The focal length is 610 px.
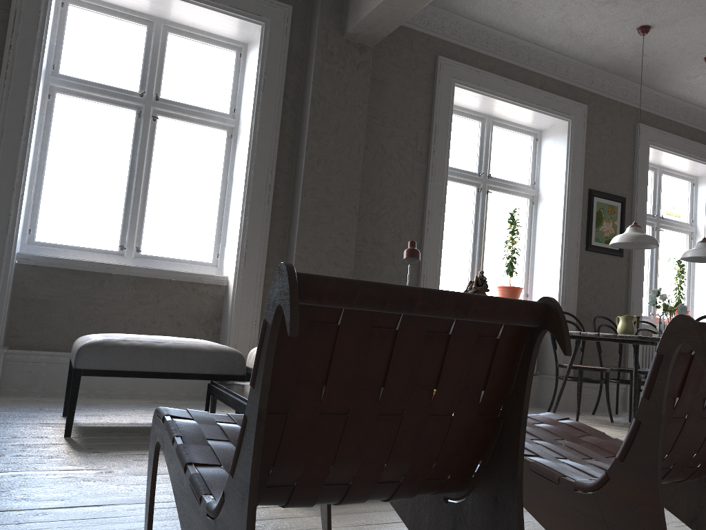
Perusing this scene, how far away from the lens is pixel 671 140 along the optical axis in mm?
6621

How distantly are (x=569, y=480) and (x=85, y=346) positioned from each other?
7.70 ft

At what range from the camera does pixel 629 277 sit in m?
6.25

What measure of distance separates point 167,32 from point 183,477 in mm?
4177

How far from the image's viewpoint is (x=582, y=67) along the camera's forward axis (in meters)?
5.92

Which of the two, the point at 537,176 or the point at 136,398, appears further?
the point at 537,176

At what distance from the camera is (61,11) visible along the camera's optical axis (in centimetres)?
425

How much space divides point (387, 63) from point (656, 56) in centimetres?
255

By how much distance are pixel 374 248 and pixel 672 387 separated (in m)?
3.62

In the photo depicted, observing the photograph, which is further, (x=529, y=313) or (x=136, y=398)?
(x=136, y=398)

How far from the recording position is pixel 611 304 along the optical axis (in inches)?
241

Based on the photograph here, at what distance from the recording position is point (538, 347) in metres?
1.09

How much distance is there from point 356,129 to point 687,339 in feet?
12.1

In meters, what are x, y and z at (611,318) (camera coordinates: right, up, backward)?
(2.32, -0.53, -6.11)

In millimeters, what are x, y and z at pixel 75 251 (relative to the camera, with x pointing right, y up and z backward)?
(-2091, 93, -4202)

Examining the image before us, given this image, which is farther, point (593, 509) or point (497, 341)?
point (593, 509)

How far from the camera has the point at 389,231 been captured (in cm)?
495

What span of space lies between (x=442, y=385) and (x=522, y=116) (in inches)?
207

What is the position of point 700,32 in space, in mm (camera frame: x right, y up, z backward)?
(2690, 1945, -5120)

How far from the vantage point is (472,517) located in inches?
46.3

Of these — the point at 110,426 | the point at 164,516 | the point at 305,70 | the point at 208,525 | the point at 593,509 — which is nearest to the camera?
the point at 208,525

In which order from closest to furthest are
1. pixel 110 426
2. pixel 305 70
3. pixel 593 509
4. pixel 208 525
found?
pixel 208 525 → pixel 593 509 → pixel 110 426 → pixel 305 70

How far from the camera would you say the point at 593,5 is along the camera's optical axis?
4.85 meters
